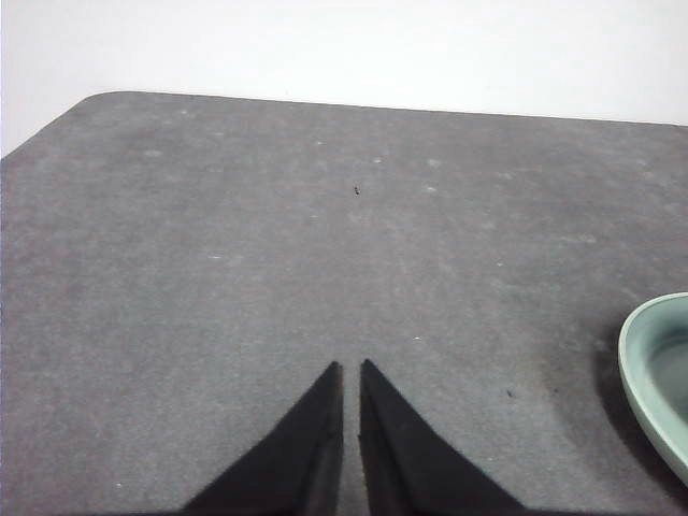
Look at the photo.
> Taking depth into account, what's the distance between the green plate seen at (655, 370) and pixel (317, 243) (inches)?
9.6 in
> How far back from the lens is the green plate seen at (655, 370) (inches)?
11.7 in
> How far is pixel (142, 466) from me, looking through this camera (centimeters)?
22.1 cm
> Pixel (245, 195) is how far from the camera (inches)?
17.6 in
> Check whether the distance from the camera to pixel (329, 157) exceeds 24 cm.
yes
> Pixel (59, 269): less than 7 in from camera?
no
